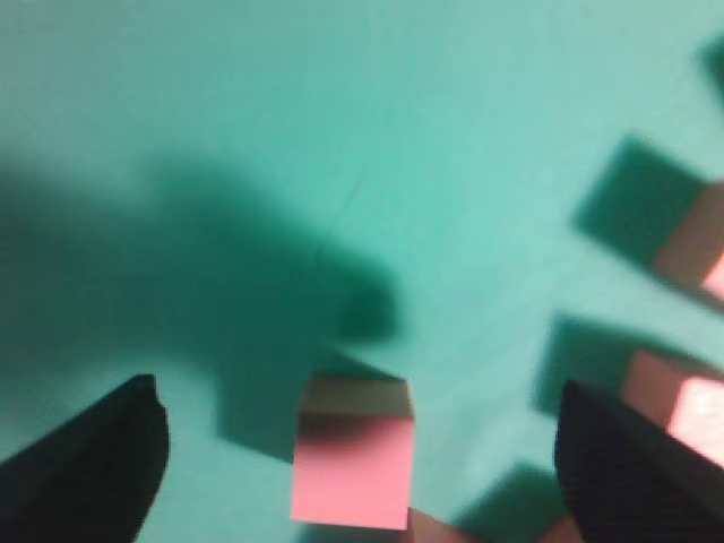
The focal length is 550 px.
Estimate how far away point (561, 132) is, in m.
0.163
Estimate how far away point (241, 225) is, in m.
0.168
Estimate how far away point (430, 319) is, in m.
0.170
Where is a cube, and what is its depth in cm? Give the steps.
Position in the image: (352, 476)
Endpoints: (295, 442), (413, 454)
Size in pixels = √((413 - 295)² + (454 - 442)²) = 119 px
Actual size ≈ 2.8 cm
Depth = focal length · actual size / size in pixels = 550 · 2.8 / 119 = 12.9 cm
